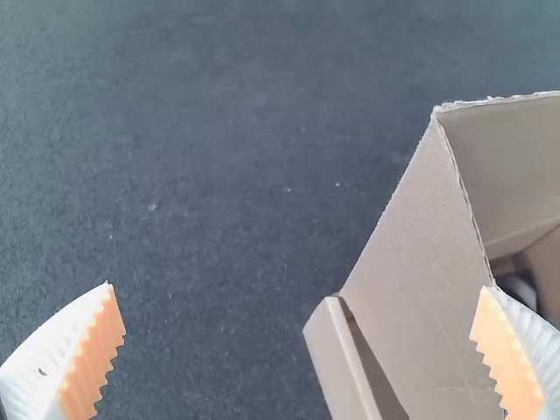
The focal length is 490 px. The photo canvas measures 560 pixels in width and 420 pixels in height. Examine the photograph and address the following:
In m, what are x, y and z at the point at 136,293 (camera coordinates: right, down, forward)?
(-0.107, 0.048, 0.293)

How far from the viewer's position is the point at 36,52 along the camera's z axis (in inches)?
14.38

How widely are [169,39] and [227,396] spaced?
0.298m

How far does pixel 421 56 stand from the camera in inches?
16.41

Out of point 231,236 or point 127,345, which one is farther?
point 231,236

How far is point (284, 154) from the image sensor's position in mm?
351

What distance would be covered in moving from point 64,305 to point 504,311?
272 mm

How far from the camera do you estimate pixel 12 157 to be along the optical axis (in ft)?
1.046

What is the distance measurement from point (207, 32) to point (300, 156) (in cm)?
15.1

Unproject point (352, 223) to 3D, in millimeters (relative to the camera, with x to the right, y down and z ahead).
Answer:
(35, 3, 335)

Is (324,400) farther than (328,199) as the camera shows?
No

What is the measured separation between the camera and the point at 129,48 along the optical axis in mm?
376

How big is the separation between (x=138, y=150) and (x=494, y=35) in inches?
15.08

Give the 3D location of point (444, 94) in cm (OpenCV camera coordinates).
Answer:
(12.6, -11.1, 40.1)

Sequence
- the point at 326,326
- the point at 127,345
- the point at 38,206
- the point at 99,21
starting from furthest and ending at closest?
the point at 99,21
the point at 38,206
the point at 127,345
the point at 326,326

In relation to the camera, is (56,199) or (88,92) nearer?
(56,199)

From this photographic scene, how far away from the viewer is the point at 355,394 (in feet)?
0.705

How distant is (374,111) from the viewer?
380 millimetres

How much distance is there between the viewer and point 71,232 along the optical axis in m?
0.303

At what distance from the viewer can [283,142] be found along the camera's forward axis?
1.166ft

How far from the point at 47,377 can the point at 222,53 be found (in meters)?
0.346

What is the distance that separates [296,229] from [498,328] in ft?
0.734

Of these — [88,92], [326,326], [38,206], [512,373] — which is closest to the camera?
[512,373]
